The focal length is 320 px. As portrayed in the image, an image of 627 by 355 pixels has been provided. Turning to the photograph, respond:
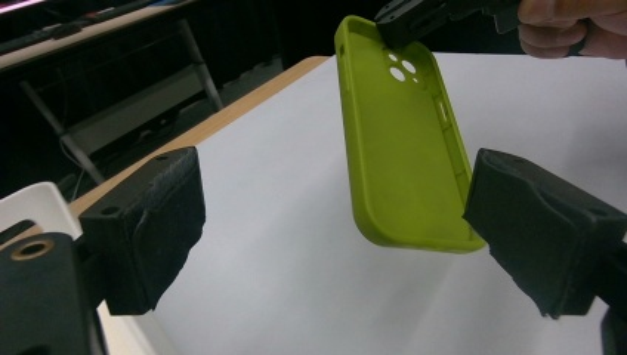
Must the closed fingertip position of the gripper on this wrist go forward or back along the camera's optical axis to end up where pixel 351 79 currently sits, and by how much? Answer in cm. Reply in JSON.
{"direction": "forward", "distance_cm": 7.2}

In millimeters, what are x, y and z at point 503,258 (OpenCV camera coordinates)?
(50, 21, 84)

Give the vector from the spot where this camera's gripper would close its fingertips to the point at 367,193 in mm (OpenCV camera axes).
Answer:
(15, 5, 35)

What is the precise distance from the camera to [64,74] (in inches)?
62.02

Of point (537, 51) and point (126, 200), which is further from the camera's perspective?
point (537, 51)

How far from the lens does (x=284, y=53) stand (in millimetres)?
1539

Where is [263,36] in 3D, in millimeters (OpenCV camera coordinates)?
(-394, -1128, 2550)

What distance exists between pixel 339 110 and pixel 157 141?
1865 mm

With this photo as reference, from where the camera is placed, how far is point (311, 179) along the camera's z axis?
34.7 centimetres

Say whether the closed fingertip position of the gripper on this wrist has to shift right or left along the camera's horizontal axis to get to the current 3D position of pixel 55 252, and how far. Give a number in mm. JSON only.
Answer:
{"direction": "left", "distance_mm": 58}

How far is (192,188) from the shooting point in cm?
9.3

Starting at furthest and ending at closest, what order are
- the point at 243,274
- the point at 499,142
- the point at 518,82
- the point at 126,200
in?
the point at 518,82 → the point at 499,142 → the point at 243,274 → the point at 126,200

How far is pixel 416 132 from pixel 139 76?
208.8cm

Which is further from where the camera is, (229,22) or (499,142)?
(229,22)

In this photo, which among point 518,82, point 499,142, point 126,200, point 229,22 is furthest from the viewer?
point 229,22

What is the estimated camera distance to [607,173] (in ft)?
0.891

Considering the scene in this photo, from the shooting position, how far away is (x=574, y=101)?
14.20 inches

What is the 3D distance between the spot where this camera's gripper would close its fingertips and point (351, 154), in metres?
0.052

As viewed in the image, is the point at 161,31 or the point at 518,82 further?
the point at 161,31

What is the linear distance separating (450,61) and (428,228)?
0.433 m

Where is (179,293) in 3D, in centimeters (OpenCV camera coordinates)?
(-11.1, 9.6, 26.5)

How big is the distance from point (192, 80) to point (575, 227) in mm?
1996

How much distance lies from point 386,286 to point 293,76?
0.504 m

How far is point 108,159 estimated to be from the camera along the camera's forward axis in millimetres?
1944

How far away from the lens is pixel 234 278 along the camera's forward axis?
0.873 feet

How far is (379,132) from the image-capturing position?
187 mm

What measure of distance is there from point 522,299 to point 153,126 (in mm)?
2277
